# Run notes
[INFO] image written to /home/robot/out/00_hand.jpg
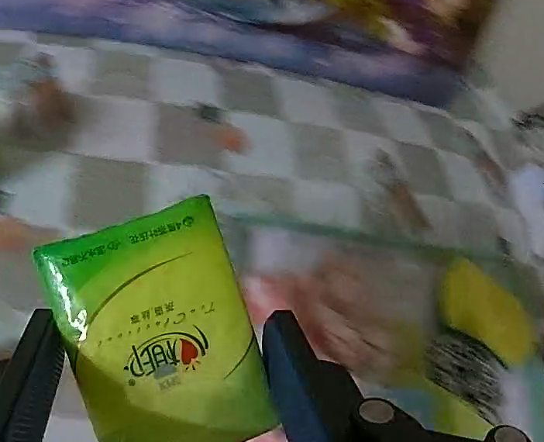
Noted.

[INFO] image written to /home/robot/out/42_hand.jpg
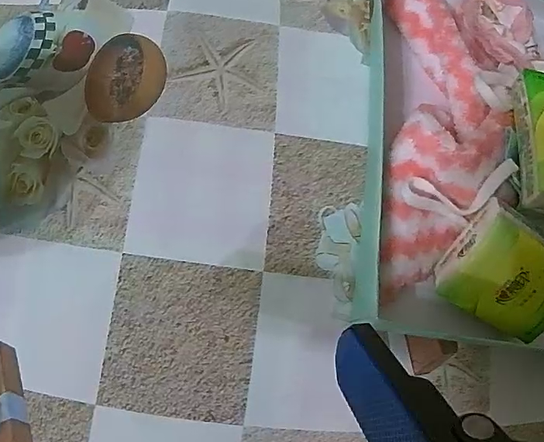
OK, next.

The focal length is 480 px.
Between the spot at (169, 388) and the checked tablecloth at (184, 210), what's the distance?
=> About 77 millimetres.
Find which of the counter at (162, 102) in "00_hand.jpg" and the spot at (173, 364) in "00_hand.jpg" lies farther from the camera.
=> The counter at (162, 102) in "00_hand.jpg".
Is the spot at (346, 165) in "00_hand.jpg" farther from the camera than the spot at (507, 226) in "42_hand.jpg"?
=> Yep.
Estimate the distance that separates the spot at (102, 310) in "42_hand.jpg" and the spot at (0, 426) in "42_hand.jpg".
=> About 68 millimetres.
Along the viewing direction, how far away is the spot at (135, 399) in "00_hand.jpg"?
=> About 101 millimetres.
